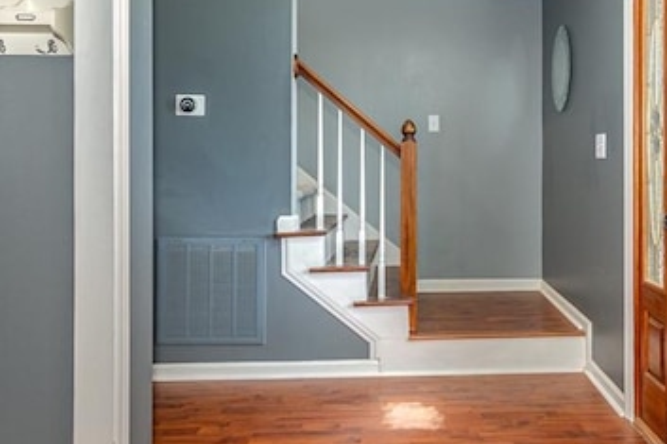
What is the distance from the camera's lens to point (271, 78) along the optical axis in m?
3.06

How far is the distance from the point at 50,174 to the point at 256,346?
5.09 ft

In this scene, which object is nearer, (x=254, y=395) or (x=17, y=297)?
(x=17, y=297)

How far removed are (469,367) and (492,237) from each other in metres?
1.44

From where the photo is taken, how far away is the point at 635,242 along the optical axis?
2.20m

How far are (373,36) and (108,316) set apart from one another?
9.79 feet

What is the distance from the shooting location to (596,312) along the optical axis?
9.08 feet

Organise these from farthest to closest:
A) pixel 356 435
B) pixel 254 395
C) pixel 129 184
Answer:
pixel 254 395
pixel 356 435
pixel 129 184

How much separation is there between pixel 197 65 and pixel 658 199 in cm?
241

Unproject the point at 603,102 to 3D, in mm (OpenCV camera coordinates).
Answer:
(1365, -601, 2559)

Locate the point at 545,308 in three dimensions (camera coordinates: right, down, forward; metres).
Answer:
(1.41, 0.58, 3.51)

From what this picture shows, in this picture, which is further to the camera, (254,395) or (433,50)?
(433,50)

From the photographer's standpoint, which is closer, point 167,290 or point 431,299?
point 167,290

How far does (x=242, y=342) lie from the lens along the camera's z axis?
3.19 m

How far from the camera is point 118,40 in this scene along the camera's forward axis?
180cm

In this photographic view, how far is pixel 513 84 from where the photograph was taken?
407 centimetres

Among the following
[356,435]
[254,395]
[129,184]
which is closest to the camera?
[129,184]

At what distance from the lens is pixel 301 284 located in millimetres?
3111

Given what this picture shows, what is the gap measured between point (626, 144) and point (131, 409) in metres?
2.14

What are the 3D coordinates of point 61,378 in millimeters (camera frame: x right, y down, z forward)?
(-841, 493, 2011)

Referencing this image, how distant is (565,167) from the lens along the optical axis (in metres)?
3.34

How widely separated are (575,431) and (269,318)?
5.46 feet

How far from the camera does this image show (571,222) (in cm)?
323
